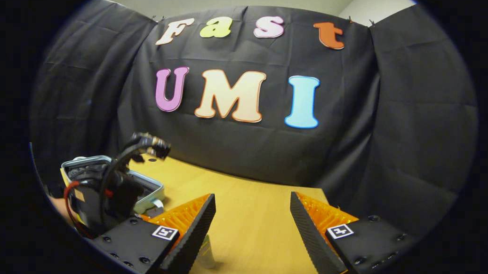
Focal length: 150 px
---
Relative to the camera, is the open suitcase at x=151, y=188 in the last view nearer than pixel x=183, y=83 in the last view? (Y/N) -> Y.
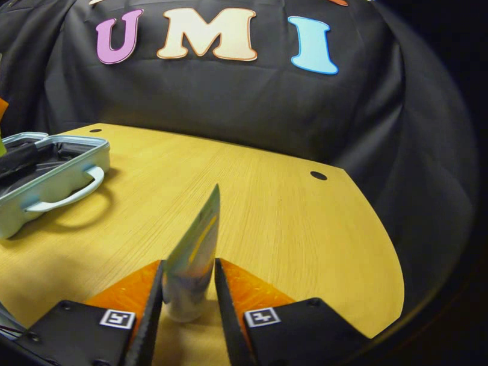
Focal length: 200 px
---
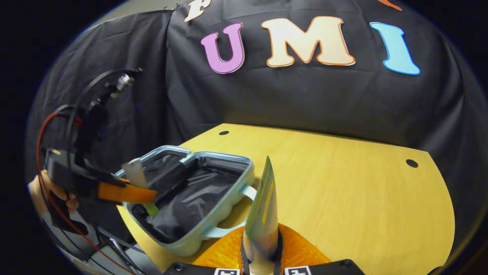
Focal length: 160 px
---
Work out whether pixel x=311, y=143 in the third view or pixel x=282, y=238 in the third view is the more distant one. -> Pixel x=311, y=143 in the third view.
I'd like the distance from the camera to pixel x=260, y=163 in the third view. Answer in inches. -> Roughly 20.6 inches.
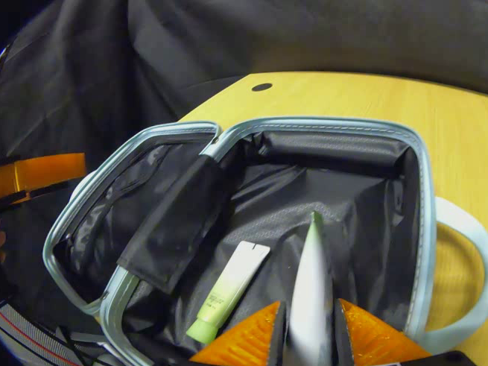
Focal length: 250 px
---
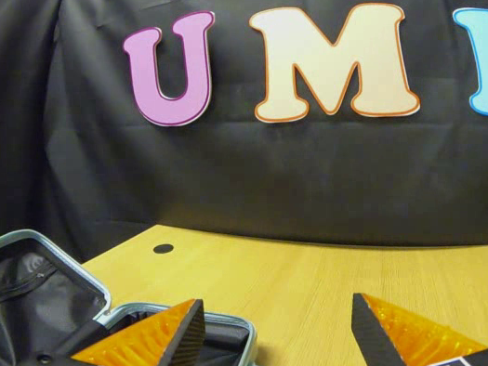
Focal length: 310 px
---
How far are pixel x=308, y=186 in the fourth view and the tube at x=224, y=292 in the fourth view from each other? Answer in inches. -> Roughly 6.7 inches.
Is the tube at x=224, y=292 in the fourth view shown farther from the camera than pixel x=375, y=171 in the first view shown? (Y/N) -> N.
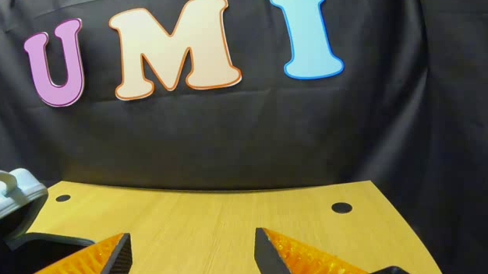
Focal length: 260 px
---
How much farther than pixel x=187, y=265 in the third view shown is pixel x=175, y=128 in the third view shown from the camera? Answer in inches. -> Roughly 41.5 inches.
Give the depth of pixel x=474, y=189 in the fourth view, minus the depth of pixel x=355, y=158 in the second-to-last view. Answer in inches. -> -16.7 inches.
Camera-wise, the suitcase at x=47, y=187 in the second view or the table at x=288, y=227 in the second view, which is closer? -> The suitcase.
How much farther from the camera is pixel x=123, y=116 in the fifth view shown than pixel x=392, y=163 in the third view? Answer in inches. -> 16.4 inches.
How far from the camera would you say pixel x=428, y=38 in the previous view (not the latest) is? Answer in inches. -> Roughly 19.7 inches.
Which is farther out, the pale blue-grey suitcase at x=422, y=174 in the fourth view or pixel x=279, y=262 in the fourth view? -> Pixel x=279, y=262 in the fourth view.
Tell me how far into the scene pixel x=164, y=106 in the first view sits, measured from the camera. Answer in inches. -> Roughly 33.3 inches.
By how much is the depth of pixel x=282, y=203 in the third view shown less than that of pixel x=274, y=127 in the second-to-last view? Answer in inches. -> 12.8 inches.
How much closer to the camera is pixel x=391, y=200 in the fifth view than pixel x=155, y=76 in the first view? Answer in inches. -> 9.1 inches.
